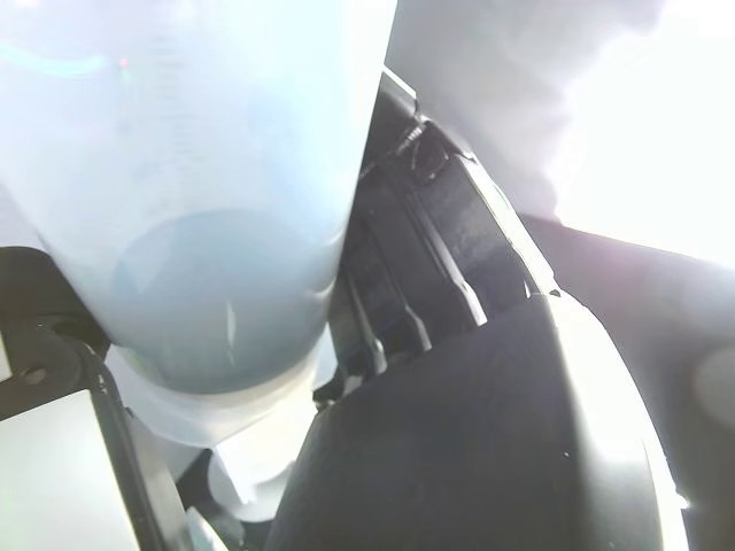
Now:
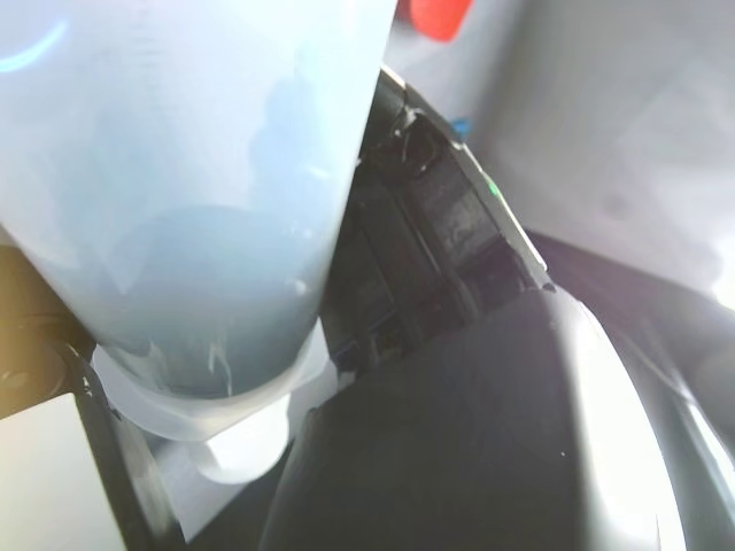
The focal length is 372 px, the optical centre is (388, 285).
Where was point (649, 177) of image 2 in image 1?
[481, 122]
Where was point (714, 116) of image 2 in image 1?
[512, 59]
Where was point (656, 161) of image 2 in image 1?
[481, 107]
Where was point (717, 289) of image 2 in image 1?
[560, 214]
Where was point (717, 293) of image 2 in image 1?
[561, 218]
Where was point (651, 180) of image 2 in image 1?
[483, 125]
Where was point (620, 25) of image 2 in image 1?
out of view
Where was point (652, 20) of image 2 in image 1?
out of view
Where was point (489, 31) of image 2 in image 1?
out of view
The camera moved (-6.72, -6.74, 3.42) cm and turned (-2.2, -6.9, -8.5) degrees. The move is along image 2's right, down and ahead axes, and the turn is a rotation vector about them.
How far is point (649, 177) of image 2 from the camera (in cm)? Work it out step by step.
Same point in image 1: (481, 122)
Lens distortion: small
With the camera's turn undone = (481, 122) rotated by (2.2, 6.9, 8.5) degrees = (558, 117)
Disparity in x = 558 - 649 = -91 px
Pixels from centre = 558 - 388 = 170 px
Depth = (focal length * move right - pixels from centre * move ahead) / disparity = (372 * (-6.72) - 170 * 3.42) / (-91) = (-2499.84 - 581.4) / (-91) = -3081.24 / (-91) = 33.9 cm
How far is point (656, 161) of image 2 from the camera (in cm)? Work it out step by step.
Same point in image 1: (481, 107)
Lens distortion: small
With the camera's turn undone = (481, 107) rotated by (2.2, 6.9, 8.5) degrees = (561, 101)
Disparity in x = 561 - 656 = -95 px
Pixels from centre = 561 - 388 = 173 px
Depth = (focal length * move right - pixels from centre * move ahead) / disparity = (372 * (-6.72) - 173 * 3.42) / (-95) = (-2499.84 - 591.66) / (-95) = -3091.5 / (-95) = 32.5 cm
